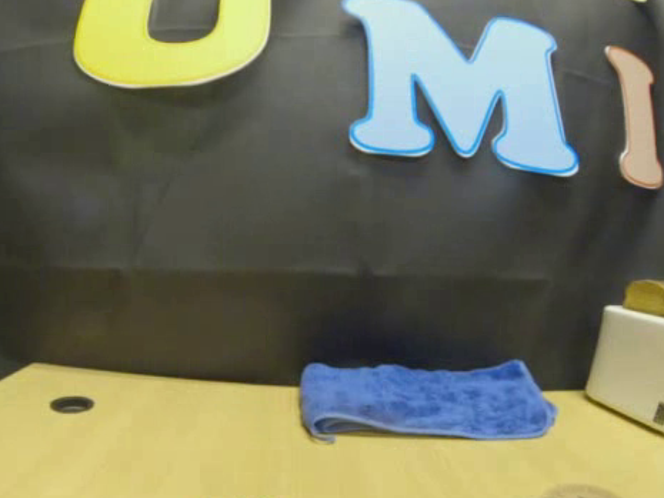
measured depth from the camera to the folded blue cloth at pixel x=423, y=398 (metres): 0.559
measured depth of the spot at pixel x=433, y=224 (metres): 0.658
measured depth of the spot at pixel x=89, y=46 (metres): 0.565
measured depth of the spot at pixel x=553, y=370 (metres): 0.682
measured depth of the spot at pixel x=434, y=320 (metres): 0.665
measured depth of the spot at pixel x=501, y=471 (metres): 0.417
